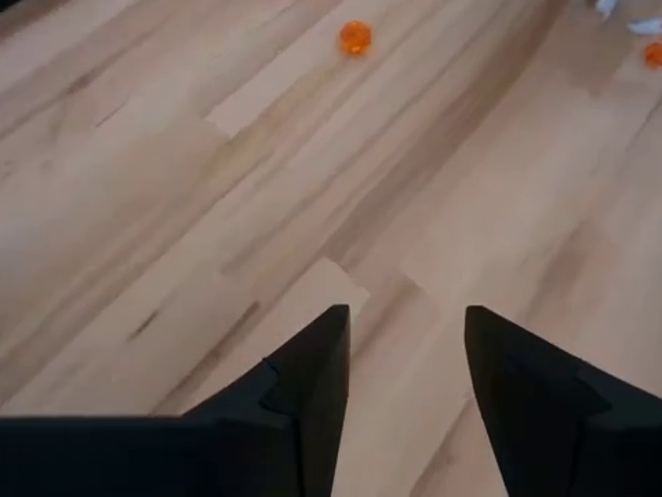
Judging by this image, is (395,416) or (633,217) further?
(633,217)

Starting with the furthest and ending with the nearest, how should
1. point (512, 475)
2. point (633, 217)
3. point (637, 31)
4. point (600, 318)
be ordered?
1. point (637, 31)
2. point (633, 217)
3. point (600, 318)
4. point (512, 475)

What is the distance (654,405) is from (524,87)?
0.36 metres

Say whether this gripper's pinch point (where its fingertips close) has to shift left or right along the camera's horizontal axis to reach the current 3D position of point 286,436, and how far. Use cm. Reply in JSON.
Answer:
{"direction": "left", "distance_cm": 2.6}

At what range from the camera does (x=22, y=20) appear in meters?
0.30

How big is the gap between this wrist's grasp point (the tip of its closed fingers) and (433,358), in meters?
0.19

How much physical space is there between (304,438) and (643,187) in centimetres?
40.5

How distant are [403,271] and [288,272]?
0.08 meters

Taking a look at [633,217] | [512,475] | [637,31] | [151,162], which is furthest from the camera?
[637,31]

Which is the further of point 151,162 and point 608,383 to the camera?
point 151,162

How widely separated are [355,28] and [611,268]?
0.27 m

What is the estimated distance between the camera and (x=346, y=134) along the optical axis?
31.9cm

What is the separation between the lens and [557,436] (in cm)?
6.2

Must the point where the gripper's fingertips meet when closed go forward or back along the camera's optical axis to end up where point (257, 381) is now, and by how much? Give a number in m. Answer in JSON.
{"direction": "back", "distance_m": 0.040}

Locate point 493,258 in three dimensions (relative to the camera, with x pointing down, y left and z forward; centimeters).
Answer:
(0.7, -11.8, 31.4)

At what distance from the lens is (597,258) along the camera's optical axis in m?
0.33

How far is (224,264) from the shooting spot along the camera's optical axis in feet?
0.93

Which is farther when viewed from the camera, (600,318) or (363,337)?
(600,318)

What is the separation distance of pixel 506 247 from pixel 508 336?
0.25 meters

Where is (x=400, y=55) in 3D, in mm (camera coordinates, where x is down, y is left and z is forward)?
(-150, -55, 346)

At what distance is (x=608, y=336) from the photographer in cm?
31.4

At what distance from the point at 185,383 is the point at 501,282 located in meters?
0.22

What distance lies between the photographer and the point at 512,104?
35.3 centimetres

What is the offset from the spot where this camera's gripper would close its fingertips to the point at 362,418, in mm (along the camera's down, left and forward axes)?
(84, 2, 163)

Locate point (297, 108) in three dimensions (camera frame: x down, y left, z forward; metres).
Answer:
(-0.098, 0.023, 0.318)

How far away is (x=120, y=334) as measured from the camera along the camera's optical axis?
0.861 ft

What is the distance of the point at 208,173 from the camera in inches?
11.63
